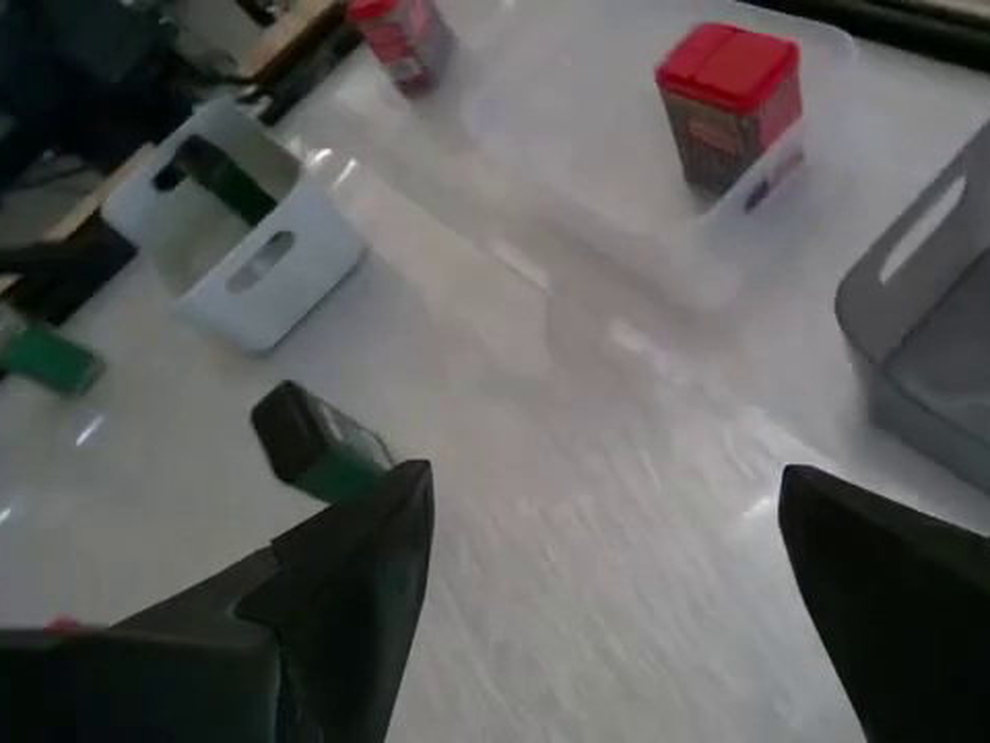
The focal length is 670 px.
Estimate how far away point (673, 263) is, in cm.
40.0
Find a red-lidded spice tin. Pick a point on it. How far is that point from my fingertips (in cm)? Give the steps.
Where the fingertips would meet: at (613, 489), depth ≈ 10.9 cm
Red-lidded spice tin: at (729, 73), depth ≈ 32.6 cm
Forward = object depth - fingertip depth = 32.6 - 10.9 = 21.7 cm
Right of the fingertips ≈ 7.8 cm
Down from the fingertips ≈ -16.7 cm
Total distance = √(forward² + right² + down²) = √(21.7² + 7.8² + (-16.7)²) = 28.5 cm
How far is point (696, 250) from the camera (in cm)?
39.7
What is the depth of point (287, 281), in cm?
47.4
